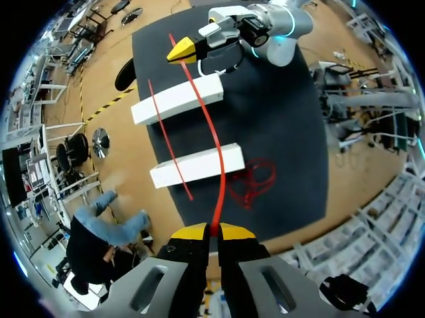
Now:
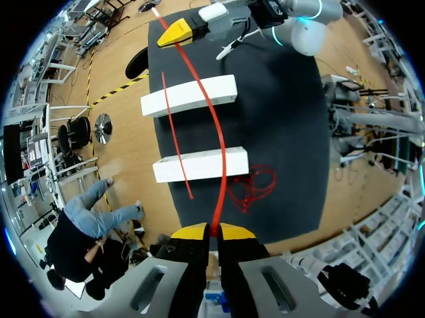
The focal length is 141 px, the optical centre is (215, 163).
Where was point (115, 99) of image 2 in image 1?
[109, 112]
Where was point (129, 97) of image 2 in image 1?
[123, 109]
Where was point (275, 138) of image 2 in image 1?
[269, 131]
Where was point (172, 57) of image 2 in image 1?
[156, 63]
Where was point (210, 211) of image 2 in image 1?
[211, 211]
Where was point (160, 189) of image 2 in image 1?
[162, 195]
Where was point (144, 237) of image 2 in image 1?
[153, 245]
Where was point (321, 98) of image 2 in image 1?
[312, 86]
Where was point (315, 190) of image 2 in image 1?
[317, 178]
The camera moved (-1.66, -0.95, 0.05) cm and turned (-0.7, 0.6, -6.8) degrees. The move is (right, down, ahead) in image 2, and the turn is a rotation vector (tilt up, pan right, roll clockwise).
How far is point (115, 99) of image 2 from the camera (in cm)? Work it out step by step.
Same point in image 1: (109, 112)
Lens distortion: too large to triangulate
Estimated depth ~ 118.7 cm
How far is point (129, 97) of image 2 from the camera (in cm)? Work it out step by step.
Same point in image 1: (123, 109)
Lens distortion: too large to triangulate
Estimated depth ~ 118.0 cm
